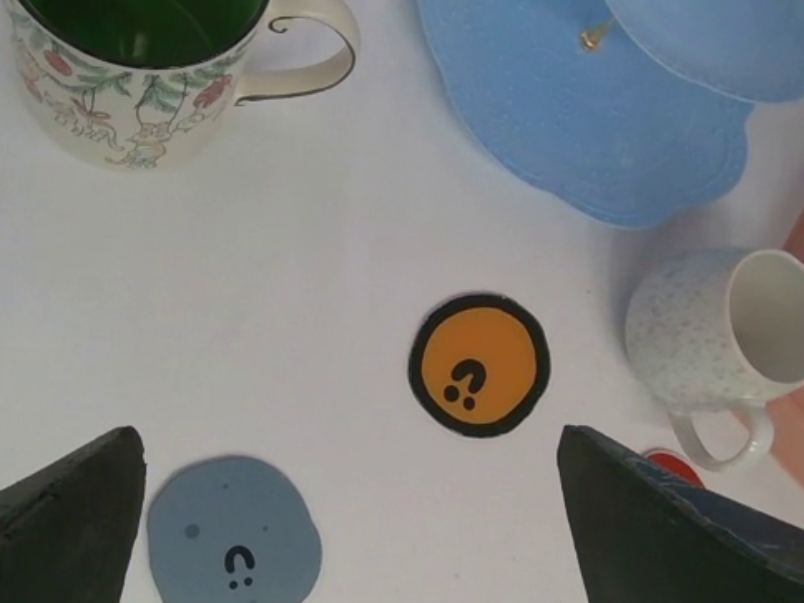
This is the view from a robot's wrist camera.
Would a small pan to the left move the cream mug at (695, 356) closer to the edge of the picture?
=> yes
If the image were rotated 180 degrees, which side of the green mug at (137, 27) would the cream mug at (695, 356) be on, left or right?
=> left
